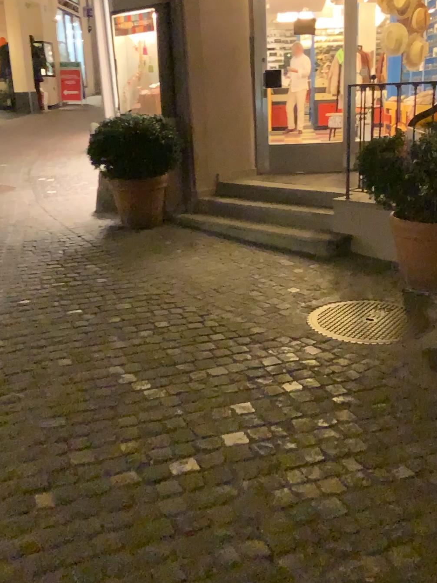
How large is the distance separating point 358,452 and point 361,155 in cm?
232

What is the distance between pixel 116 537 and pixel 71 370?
1.33 metres

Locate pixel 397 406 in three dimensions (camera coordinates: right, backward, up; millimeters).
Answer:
(777, -2967, -501)

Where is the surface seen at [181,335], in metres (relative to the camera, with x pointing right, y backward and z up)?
(-0.20, -3.81, -0.24)

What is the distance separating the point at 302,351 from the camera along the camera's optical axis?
3567mm

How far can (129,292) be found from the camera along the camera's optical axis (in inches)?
179

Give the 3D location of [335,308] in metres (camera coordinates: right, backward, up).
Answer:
(0.71, -4.17, -0.11)

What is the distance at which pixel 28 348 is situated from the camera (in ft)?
12.1

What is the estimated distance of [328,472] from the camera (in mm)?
2497

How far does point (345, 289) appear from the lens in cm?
454

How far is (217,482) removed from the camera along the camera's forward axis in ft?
8.08

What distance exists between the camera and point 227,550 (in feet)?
6.90

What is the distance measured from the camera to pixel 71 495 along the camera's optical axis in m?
2.41

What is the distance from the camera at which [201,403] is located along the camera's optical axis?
3.04 metres
